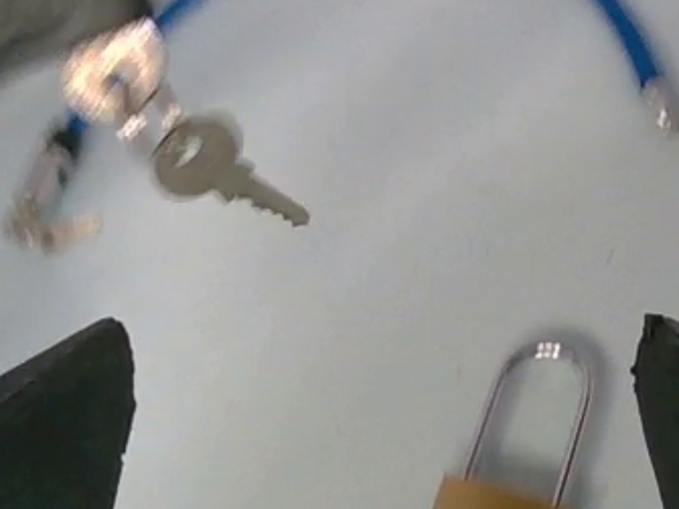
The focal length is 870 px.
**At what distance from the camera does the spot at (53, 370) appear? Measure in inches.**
4.6 in

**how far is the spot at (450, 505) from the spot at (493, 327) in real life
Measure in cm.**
8.8 cm

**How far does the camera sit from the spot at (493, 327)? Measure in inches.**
16.0 in

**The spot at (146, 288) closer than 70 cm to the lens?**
Yes

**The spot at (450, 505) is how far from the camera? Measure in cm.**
35.8 cm

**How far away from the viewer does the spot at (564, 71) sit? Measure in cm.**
46.1 cm

